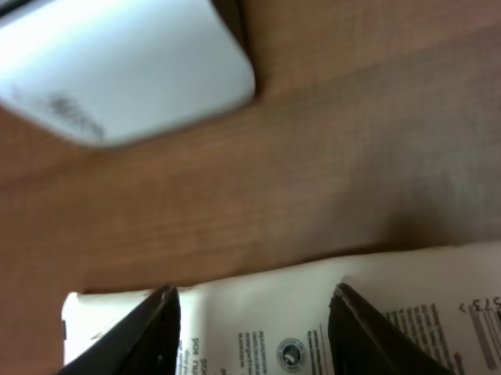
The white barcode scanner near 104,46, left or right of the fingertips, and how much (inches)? 1.9 inches to the left
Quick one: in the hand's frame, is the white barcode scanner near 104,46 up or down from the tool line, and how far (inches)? 2.3 inches up
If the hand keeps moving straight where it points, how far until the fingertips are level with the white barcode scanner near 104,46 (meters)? 0.053 meters
